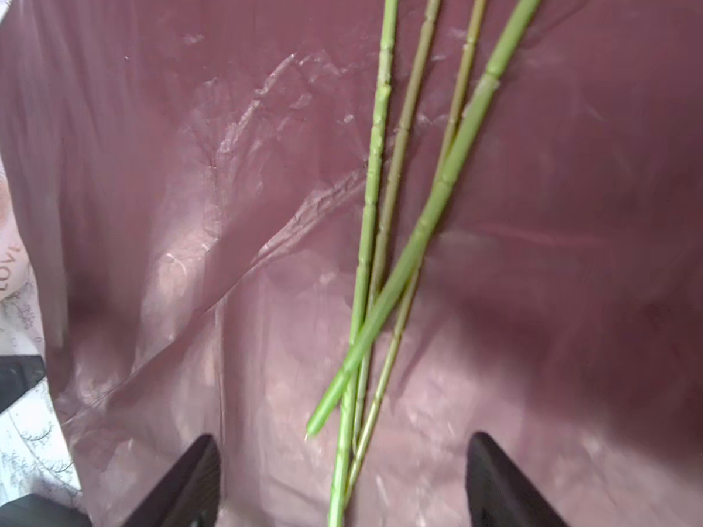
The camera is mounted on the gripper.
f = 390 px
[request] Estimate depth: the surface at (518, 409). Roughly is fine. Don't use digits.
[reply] One hundred thirty-seven millimetres
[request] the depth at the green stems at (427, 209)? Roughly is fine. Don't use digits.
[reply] One hundred forty-three millimetres
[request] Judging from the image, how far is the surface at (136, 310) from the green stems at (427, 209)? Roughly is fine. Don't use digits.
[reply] One hundred seventy-five millimetres
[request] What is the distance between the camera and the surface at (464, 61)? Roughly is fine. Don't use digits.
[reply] One hundred thirty-four millimetres
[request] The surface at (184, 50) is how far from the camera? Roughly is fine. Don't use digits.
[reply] One hundred ninety-four millimetres
